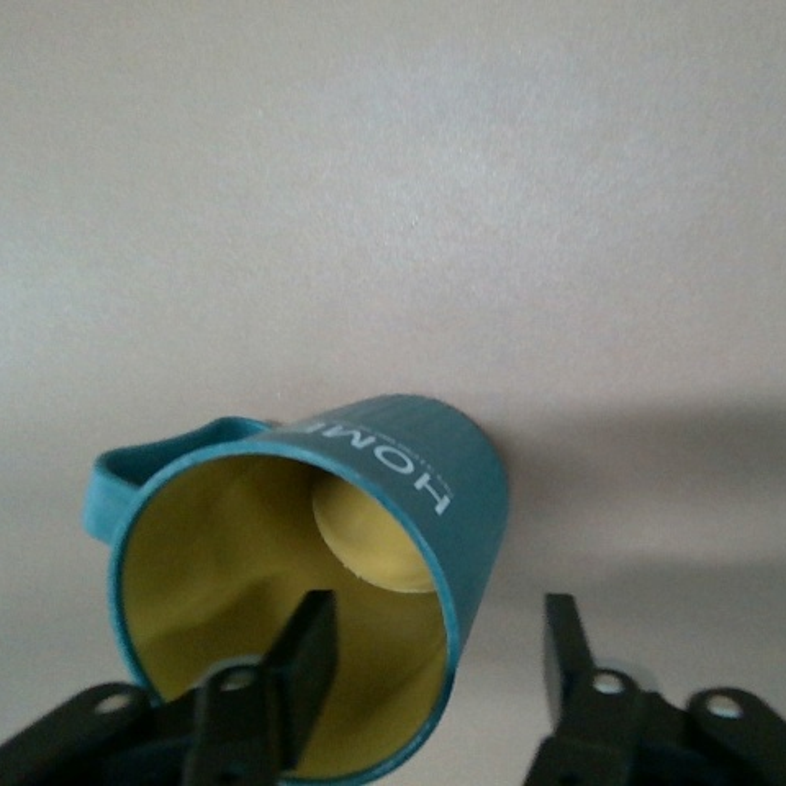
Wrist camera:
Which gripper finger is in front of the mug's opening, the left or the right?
The left one
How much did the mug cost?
I can't tell the mug's price from this photo.
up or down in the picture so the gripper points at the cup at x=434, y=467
Up.
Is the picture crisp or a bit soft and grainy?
A bit soft and grainy
